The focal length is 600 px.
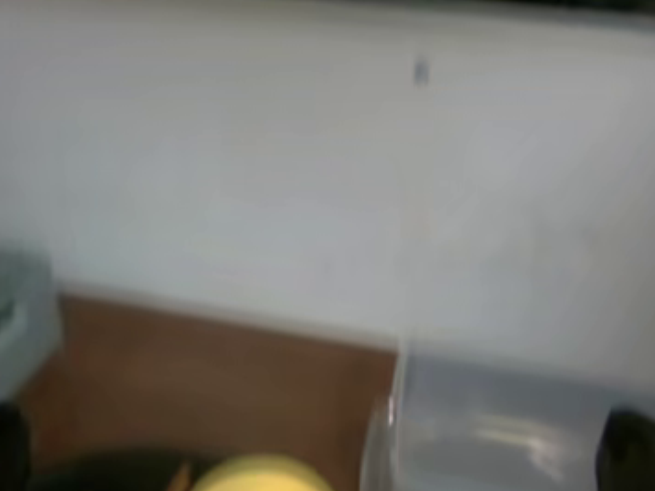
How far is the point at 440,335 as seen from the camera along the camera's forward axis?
0.732 m

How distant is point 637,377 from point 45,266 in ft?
2.255

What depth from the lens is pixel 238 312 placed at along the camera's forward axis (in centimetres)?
76.2

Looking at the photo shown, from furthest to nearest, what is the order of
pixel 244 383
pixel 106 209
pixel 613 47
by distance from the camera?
pixel 106 209, pixel 244 383, pixel 613 47

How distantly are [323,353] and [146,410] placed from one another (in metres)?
0.215

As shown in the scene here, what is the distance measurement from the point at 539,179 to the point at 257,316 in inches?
14.65

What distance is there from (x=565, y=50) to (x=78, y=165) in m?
0.554

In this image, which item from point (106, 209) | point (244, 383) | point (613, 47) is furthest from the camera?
point (106, 209)

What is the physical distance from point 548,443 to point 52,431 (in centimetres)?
48.3

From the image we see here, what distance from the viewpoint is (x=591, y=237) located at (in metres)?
0.649

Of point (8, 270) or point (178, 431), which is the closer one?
point (178, 431)

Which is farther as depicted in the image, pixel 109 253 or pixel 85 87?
pixel 109 253

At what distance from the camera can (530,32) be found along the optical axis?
22.46 inches

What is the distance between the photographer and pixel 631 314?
682 mm

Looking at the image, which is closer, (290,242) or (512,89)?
(512,89)

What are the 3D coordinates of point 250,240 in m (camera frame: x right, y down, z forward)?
(-0.093, -0.006, 0.716)

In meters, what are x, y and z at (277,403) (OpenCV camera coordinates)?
(-0.053, 0.165, 0.636)

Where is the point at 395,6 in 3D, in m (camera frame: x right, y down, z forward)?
(0.067, -0.235, 0.579)

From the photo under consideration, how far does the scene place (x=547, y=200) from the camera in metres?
0.639

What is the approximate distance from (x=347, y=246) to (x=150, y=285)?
26.4cm

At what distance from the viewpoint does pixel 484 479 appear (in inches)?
22.14

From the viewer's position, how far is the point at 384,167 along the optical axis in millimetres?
650

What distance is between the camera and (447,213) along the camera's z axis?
2.173ft
